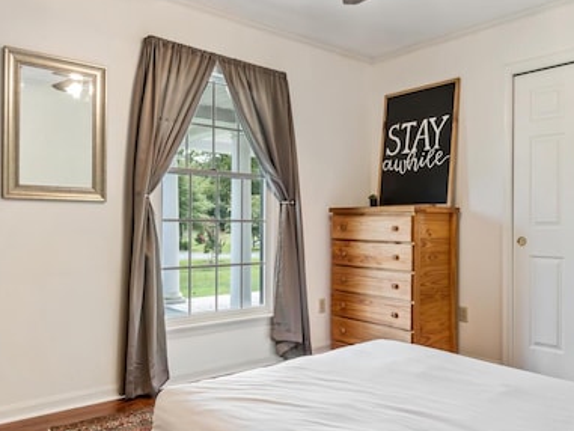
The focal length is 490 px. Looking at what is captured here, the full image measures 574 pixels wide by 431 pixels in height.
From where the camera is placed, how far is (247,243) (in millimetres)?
3804

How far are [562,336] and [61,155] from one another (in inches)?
132

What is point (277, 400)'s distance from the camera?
1637 millimetres

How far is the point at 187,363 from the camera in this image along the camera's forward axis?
3.35 metres

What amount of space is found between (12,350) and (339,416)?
2.03 meters

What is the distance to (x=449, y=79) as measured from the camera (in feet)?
12.7

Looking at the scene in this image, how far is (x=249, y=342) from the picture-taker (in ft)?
12.1

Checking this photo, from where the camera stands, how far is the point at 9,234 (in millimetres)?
2695

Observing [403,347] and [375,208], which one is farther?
[375,208]

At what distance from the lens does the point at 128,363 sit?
2.98 meters

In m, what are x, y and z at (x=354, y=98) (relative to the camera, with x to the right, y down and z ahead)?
(0.61, -1.04, 4.38)

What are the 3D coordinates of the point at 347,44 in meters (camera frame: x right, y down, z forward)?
(0.51, -1.44, 4.13)

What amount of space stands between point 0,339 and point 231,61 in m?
2.26

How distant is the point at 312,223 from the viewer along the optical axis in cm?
403

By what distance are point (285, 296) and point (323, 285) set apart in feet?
1.55

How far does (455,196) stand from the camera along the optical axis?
3.80m

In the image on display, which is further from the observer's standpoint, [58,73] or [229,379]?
[58,73]

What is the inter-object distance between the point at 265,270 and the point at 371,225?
89 cm

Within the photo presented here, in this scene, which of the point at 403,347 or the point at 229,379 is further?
the point at 403,347

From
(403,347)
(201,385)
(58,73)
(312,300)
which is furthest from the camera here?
(312,300)

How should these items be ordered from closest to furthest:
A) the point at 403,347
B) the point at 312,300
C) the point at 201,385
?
the point at 201,385
the point at 403,347
the point at 312,300

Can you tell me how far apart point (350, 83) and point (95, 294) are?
8.99 ft

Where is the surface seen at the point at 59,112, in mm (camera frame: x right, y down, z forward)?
(-1305, -593, 2871)
